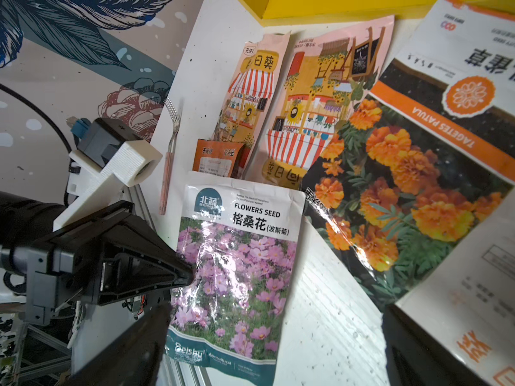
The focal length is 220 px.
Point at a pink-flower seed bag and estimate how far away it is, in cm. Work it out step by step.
Position in the image: (237, 267)
Edge pixels: (214, 368), (248, 181)
Apparent size = √((248 − 214)² + (368 − 181)²) = 190 px
Real size ≈ 16.7 cm
Depth = focal length × real size ÷ apparent size = 220 × 16.7 ÷ 190 = 19.3 cm
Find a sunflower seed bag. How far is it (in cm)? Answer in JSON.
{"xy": [250, 96], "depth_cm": 28.6}
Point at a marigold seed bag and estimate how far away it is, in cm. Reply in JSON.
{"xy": [397, 167], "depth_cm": 15.4}
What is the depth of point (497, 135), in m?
0.123
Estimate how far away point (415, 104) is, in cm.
15.2
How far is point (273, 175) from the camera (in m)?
0.233
